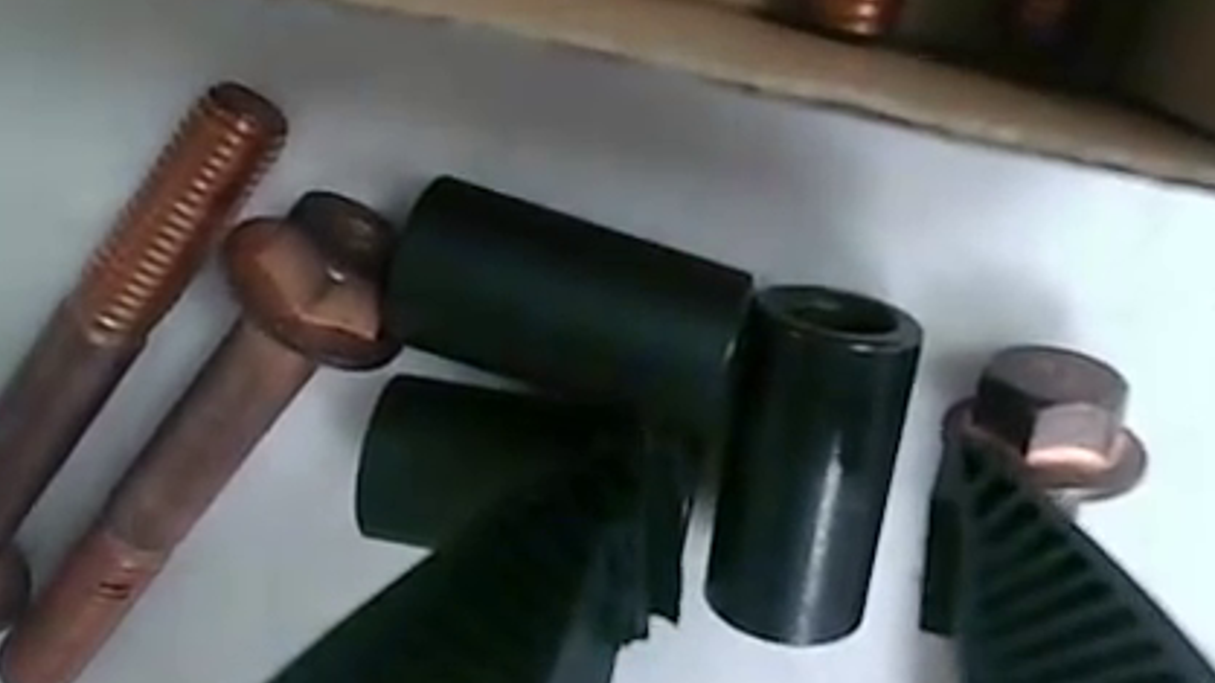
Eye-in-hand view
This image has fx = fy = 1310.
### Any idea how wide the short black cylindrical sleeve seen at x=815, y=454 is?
17 millimetres

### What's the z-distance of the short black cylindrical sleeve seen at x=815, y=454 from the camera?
125 millimetres

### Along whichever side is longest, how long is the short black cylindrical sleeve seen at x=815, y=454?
36 millimetres

